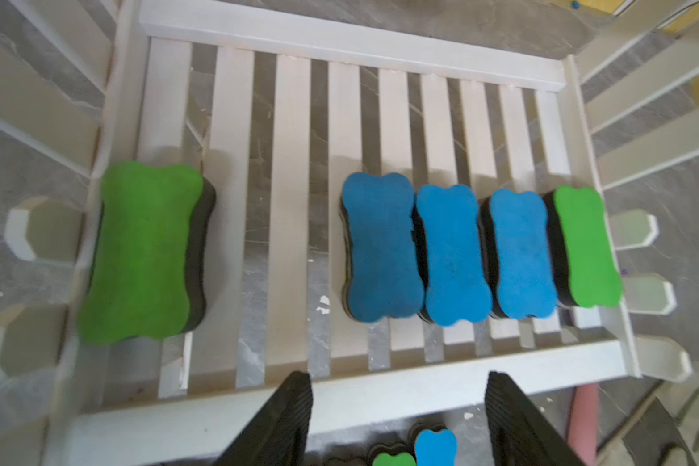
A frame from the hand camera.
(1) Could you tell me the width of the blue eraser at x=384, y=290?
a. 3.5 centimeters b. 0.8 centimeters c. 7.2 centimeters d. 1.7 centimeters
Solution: a.
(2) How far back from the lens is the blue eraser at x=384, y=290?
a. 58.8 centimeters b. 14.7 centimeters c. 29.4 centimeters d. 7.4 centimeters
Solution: b.
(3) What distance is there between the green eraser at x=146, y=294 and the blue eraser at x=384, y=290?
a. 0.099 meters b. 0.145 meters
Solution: a.
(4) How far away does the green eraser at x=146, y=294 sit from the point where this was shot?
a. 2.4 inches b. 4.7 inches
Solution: b.
